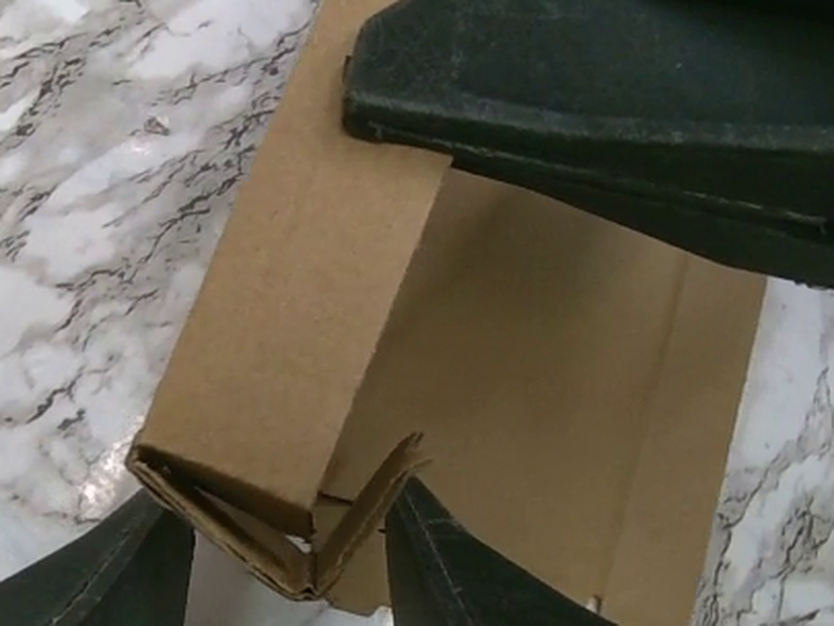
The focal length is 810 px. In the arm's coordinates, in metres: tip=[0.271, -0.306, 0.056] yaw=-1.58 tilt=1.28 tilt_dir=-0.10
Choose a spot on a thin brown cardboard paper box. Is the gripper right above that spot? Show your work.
Thin brown cardboard paper box: at (392, 297)
Spot straight below the gripper: (242, 536)
Offset right in the picture ~ -0.004 m
Offset up in the picture ~ 0.007 m
Picture right, in the arm's axes = (cos(yaw), sin(yaw)) = (cos(-1.58), sin(-1.58)) = (-0.009, -1.000)
Picture up, in the arm's axes = (-sin(yaw), cos(yaw)) = (1.000, -0.009)
Move = offset right * picture right + offset up * picture up = -0.004 * (-0.009, -1.000) + 0.007 * (1.000, -0.009) = (0.007, 0.004) m
Goal = tip + move = (0.271, -0.306) + (0.007, 0.004) = (0.278, -0.302) m
Length of the move = sqrt(0.007**2 + 0.004**2) = 0.008 m
Lined up (within 0.02 m)? 0.008 < 0.02, so yes
